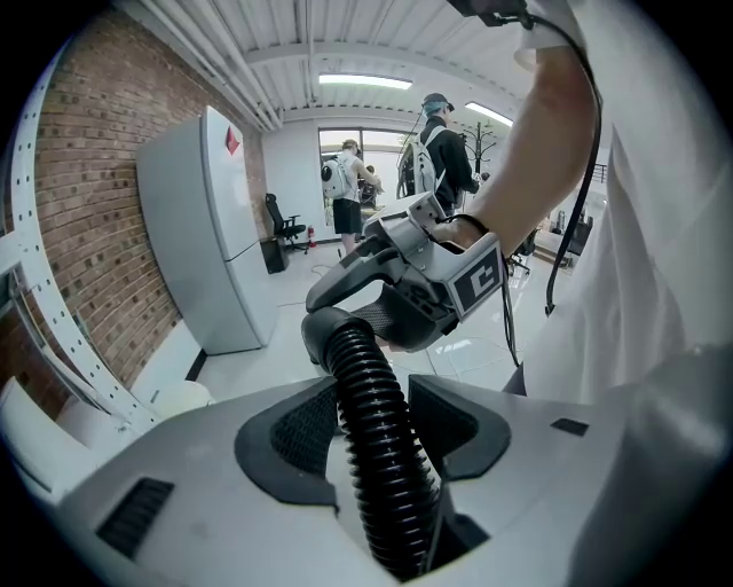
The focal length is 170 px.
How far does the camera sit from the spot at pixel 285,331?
127.7 cm
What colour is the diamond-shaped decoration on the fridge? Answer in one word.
Red
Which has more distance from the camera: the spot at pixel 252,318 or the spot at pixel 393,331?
the spot at pixel 252,318
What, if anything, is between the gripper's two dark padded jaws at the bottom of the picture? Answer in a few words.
A black ribbed hose
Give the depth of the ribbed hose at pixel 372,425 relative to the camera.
8.9 cm
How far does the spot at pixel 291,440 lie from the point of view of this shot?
6.2 cm
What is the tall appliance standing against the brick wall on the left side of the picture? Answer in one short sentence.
It is a refrigerator.
